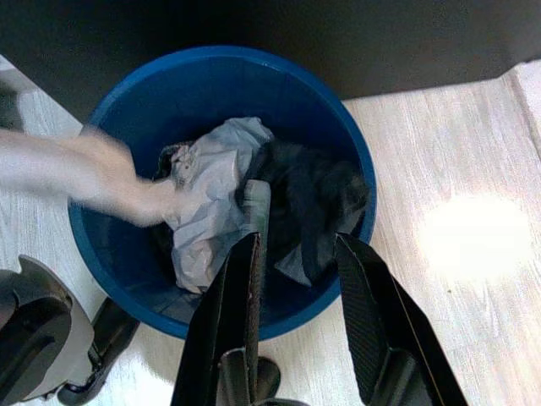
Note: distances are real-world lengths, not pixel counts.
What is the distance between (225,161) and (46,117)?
0.404 meters

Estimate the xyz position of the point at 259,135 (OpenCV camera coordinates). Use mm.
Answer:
(-14, -85, 453)

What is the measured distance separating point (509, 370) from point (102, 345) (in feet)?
2.305

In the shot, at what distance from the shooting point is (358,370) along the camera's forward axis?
8.6 centimetres

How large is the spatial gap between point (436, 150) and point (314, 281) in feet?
1.531

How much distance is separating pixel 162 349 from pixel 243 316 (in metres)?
0.578

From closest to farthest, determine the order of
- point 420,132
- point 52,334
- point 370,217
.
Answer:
point 52,334 → point 370,217 → point 420,132

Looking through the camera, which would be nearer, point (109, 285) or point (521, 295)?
point (109, 285)

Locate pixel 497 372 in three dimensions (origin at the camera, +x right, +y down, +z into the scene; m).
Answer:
(0.406, 0.307, 0.608)

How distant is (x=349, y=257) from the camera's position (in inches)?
3.89

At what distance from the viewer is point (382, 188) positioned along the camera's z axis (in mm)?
650

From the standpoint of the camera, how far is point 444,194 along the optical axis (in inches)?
25.98

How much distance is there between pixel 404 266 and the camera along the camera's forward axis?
24.76 inches

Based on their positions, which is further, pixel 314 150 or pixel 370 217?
pixel 314 150

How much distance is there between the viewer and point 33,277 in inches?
11.37

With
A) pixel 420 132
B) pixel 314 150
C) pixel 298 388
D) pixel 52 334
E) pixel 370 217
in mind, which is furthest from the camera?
pixel 420 132

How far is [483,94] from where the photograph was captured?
2.309 ft

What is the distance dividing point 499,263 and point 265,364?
475 millimetres

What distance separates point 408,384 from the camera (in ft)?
0.224

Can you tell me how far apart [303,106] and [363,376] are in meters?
0.354

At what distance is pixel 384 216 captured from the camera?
25.25 inches

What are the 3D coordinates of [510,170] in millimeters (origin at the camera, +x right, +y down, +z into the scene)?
(484, -59, 682)

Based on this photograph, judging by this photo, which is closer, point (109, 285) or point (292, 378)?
point (109, 285)
